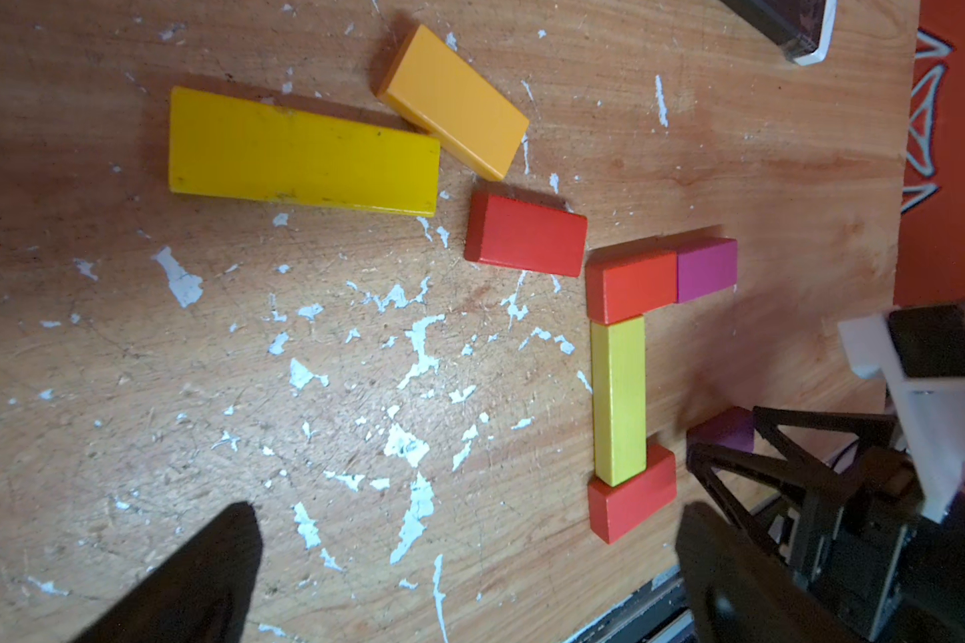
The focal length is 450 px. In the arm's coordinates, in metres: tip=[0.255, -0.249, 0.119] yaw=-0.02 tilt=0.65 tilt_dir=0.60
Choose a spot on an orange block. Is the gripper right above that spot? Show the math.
Orange block: pixel (453, 101)
Going straight down, the gripper lands at: (335, 379)
Offset right in the picture ≈ 0.045 m
Offset up in the picture ≈ 0.104 m
Picture right, in the arm's axes = (cos(yaw), sin(yaw)) = (cos(-0.02), sin(-0.02)) = (1.000, -0.020)
Picture up, in the arm's axes = (-sin(yaw), cos(yaw)) = (0.020, 1.000)
Move = offset right * picture right + offset up * picture up = 0.045 * (1.000, -0.020) + 0.104 * (0.020, 1.000) = (0.047, 0.103) m
Goal = tip + move = (0.255, -0.249) + (0.047, 0.103) = (0.302, -0.146) m
Length of the move = sqrt(0.047^2 + 0.103^2) = 0.113 m
Lined up (within 0.02 m)? 0.113 >= 0.02, so no
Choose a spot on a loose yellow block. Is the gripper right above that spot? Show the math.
Loose yellow block: pixel (304, 153)
Going straight down, the gripper lands at: (335, 379)
Offset right in the picture ≈ -0.012 m
Offset up in the picture ≈ 0.081 m
Picture right, in the arm's axes = (cos(yaw), sin(yaw)) = (cos(-0.02), sin(-0.02)) = (1.000, -0.020)
Picture up, in the arm's axes = (-sin(yaw), cos(yaw)) = (0.020, 1.000)
Move = offset right * picture right + offset up * picture up = -0.012 * (1.000, -0.020) + 0.081 * (0.020, 1.000) = (-0.010, 0.081) m
Goal = tip + move = (0.255, -0.249) + (-0.010, 0.081) = (0.245, -0.168) m
Length of the move = sqrt((-0.010)^2 + 0.081^2) = 0.082 m
Lined up (within 0.02 m)? 0.082 >= 0.02, so no
